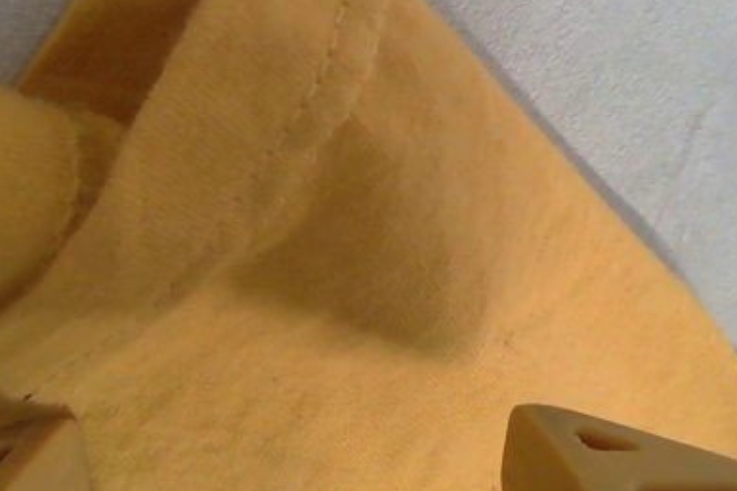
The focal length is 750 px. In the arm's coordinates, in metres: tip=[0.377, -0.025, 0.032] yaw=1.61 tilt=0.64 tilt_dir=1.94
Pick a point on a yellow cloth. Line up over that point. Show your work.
Yellow cloth: pixel (256, 232)
Going straight down, the gripper lands at: (226, 390)
Offset right in the image: about 0.001 m
Offset up in the image: about 0.025 m
Image right, in the arm's axes = (cos(yaw), sin(yaw)) = (cos(1.61), sin(1.61)) = (-0.039, 0.999)
Image up, in the arm's axes = (-sin(yaw), cos(yaw)) = (-0.999, -0.039)
Move = offset right * image right + offset up * image up = 0.001 * (-0.039, 0.999) + 0.025 * (-0.999, -0.039) = (-0.025, 0.000) m
New position = tip + move = (0.377, -0.025) + (-0.025, 0.000) = (0.352, -0.025) m
Length of the move = sqrt((-0.025)^2 + 0.000^2) = 0.025 m
Already lined up (within 0.02 m)? 0.025 >= 0.02, so no
